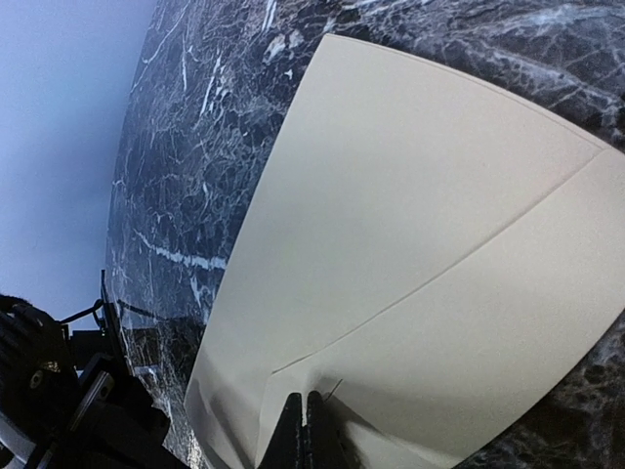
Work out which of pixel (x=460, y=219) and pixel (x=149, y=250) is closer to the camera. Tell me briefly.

The nearer one is pixel (x=460, y=219).

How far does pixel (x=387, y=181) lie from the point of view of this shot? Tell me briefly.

The camera is 79 mm from pixel (x=387, y=181).

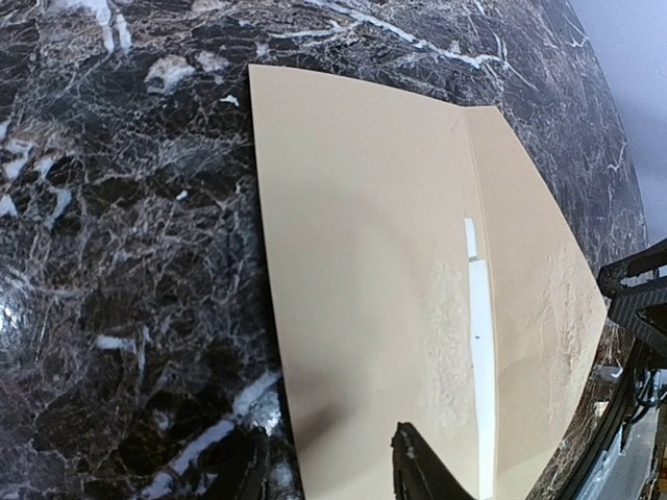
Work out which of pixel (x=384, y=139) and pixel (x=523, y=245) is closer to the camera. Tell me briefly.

The nearer one is pixel (x=384, y=139).

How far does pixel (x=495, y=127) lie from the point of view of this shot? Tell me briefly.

The camera is 156 mm from pixel (x=495, y=127).

